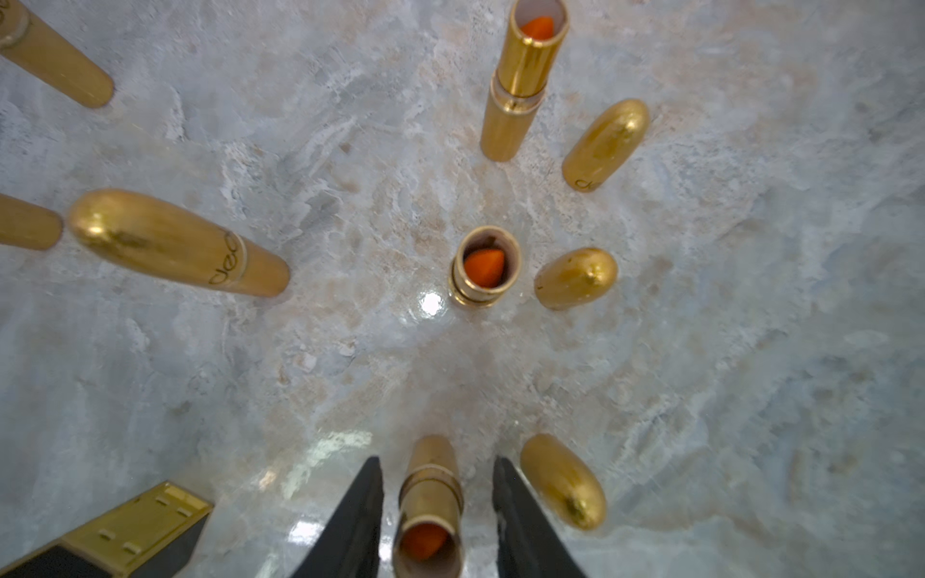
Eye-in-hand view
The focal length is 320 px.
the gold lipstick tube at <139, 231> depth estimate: 7.3 centimetres
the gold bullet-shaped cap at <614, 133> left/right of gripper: Right
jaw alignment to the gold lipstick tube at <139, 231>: Left: 6.8 centimetres, up: 6.6 centimetres
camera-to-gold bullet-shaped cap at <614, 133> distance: 11.3 centimetres
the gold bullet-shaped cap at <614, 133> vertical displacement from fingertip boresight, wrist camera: Up: 8.3 centimetres
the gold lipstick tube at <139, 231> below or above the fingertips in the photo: Above
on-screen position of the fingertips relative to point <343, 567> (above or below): Above
